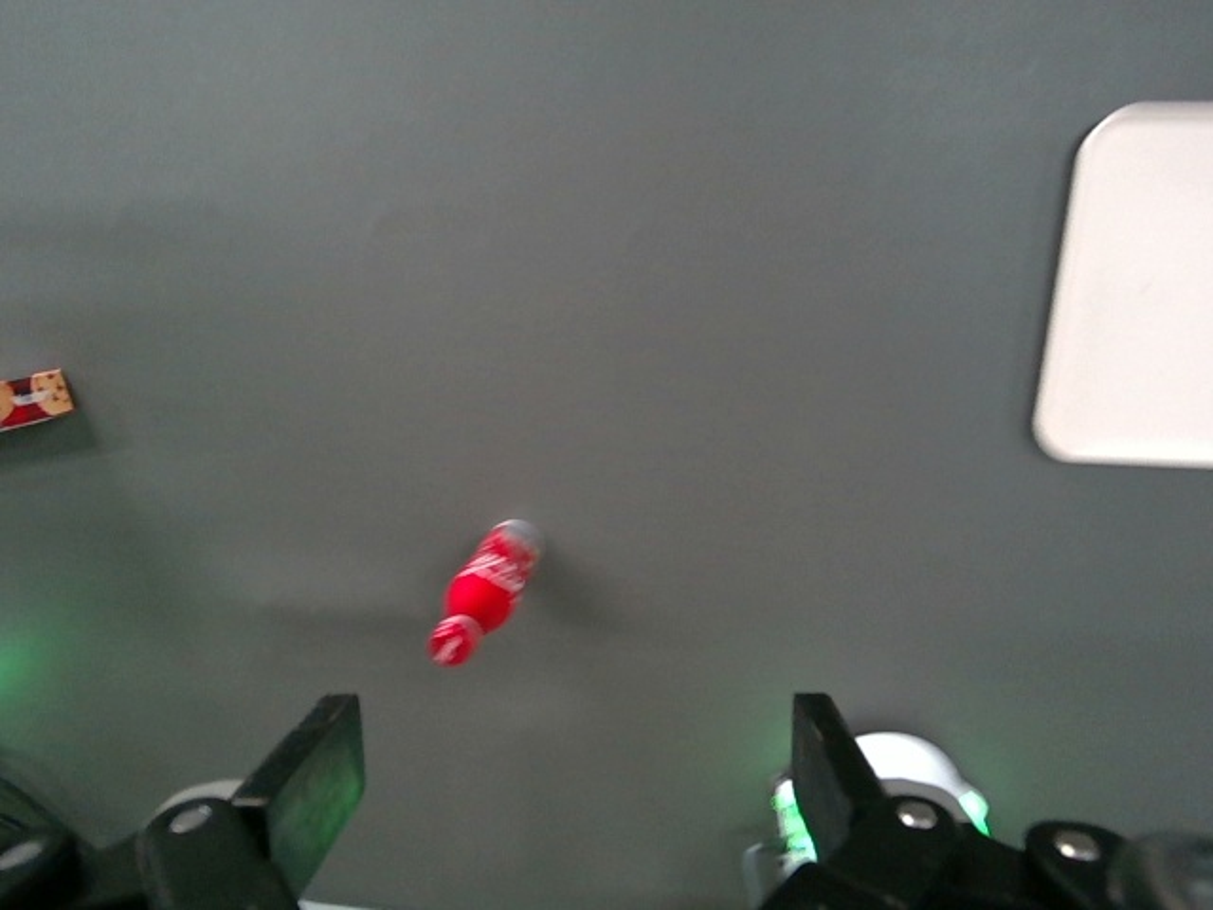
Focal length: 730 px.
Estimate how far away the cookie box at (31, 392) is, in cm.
62.1
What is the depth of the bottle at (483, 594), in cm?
52.3
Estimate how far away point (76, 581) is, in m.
0.677
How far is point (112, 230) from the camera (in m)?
0.589
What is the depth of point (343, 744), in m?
0.134
